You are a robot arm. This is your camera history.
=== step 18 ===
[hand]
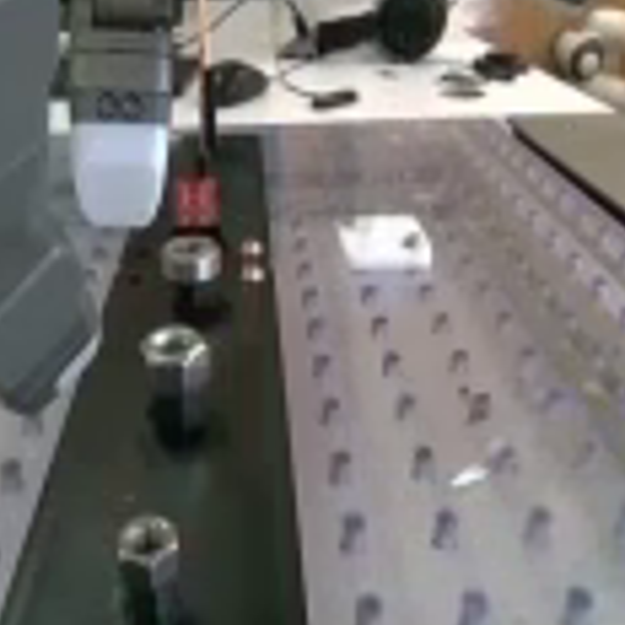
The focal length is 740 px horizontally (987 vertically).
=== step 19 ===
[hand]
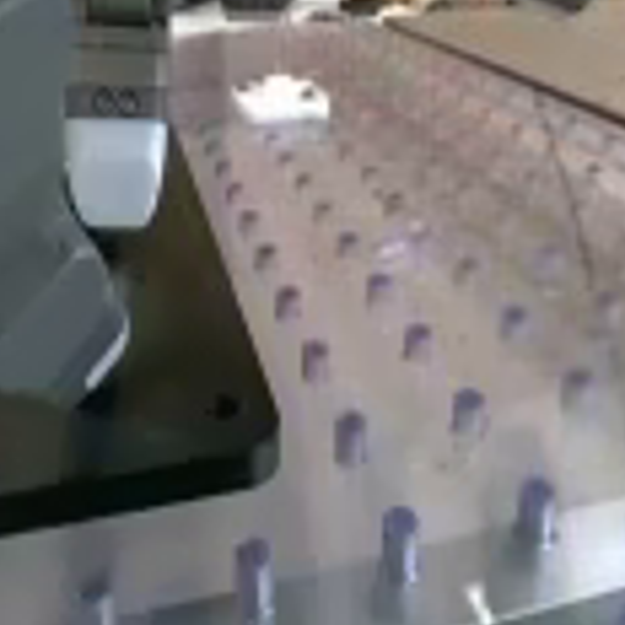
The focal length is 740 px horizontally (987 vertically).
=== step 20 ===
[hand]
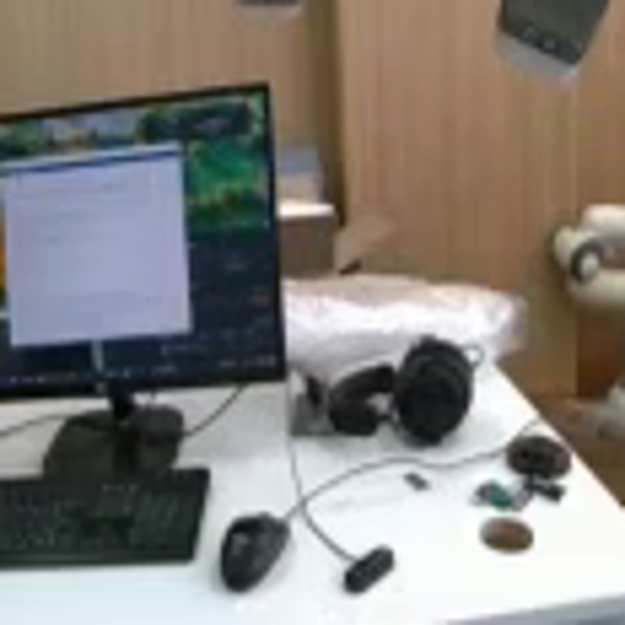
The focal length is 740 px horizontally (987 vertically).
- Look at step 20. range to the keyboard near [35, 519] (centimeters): 95
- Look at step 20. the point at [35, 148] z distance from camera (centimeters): 105
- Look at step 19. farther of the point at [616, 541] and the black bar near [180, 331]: black bar near [180, 331]
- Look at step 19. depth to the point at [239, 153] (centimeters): 29
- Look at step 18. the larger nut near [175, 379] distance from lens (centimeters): 22
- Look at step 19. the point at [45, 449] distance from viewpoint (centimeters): 13
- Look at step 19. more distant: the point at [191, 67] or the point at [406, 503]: point at [191, 67]
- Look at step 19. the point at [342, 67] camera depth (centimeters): 43
